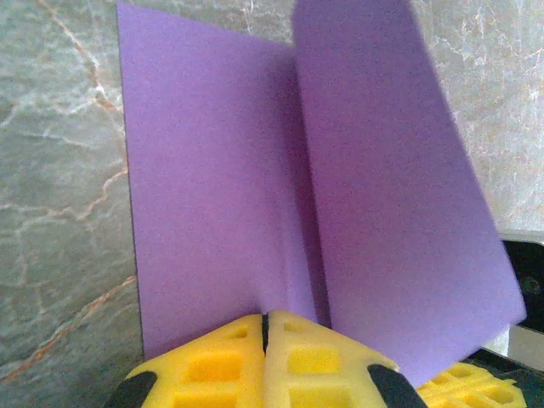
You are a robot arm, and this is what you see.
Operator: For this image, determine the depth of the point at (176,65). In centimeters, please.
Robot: Approximately 6.8 cm.
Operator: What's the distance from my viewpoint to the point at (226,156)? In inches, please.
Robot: Approximately 3.1 in.
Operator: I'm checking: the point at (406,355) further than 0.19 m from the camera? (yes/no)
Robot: no
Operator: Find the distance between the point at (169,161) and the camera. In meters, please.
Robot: Looks like 0.070 m.
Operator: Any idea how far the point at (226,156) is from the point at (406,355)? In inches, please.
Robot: ~2.7 in
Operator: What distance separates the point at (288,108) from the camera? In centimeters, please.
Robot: Somewhere near 9.0 cm.
